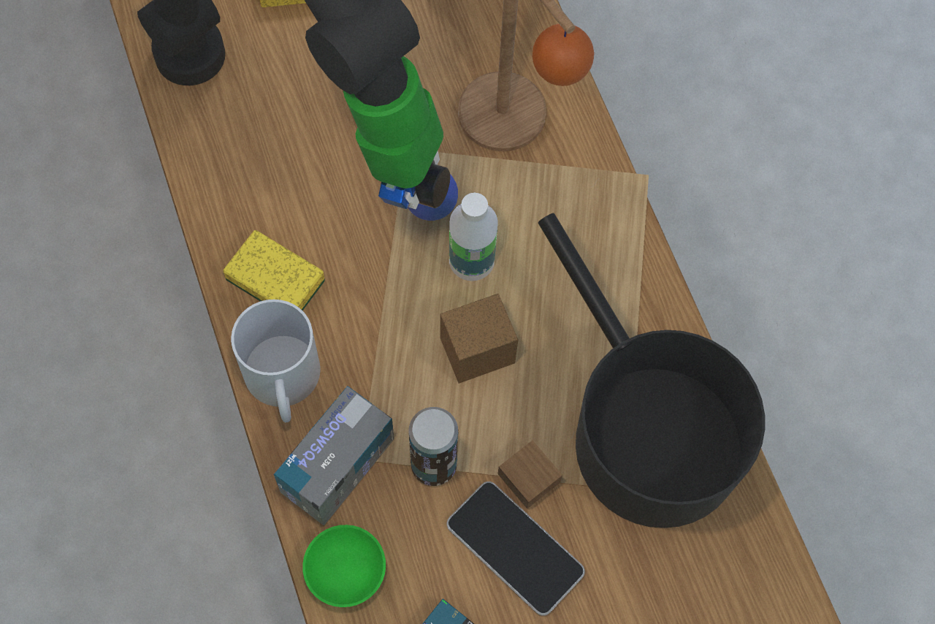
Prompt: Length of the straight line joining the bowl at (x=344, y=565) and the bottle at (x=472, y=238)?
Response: 1.3 feet

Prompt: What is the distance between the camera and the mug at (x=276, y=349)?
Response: 5.6 feet

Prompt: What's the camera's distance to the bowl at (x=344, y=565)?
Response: 5.3 feet

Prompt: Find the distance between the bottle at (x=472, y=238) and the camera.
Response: 5.4 feet

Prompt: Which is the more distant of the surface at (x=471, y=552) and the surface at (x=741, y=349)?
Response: the surface at (x=741, y=349)

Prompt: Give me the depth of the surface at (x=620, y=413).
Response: 5.5 feet

